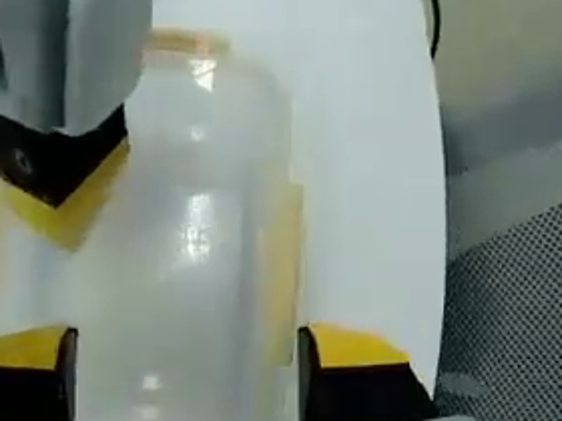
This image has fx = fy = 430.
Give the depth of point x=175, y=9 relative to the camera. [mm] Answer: 233 millimeters.
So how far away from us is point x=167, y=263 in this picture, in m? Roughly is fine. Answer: 0.20 meters.
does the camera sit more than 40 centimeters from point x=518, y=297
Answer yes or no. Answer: No.
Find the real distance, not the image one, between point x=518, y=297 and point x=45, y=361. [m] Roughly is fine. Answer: 0.27 meters.
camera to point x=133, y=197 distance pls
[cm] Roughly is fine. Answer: 21 centimeters.
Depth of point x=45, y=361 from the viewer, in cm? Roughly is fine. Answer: 8 centimeters.
